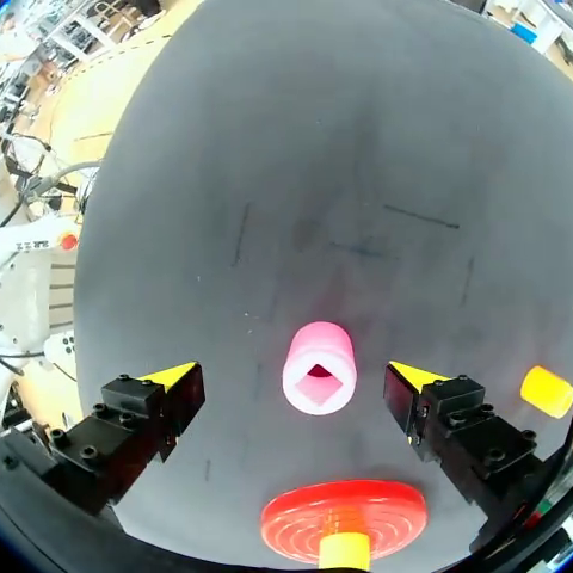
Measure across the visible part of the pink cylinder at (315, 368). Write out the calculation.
Real span ≈ 3.3 cm
Opposite edges: (284, 368), (355, 368)
Apparent span = 355 − 284 = 71 px
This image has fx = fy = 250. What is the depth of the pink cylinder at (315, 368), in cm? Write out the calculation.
Depth = focal length × real span ÷ apparent span = 250 × 3.3 ÷ 71 = 11.6 cm
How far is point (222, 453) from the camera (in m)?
0.172
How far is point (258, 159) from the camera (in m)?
0.156
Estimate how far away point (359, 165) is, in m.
0.149
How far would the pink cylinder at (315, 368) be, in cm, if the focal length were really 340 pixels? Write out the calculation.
Depth = focal length × real span ÷ apparent span = 340 × 3.3 ÷ 71 = 15.8 cm
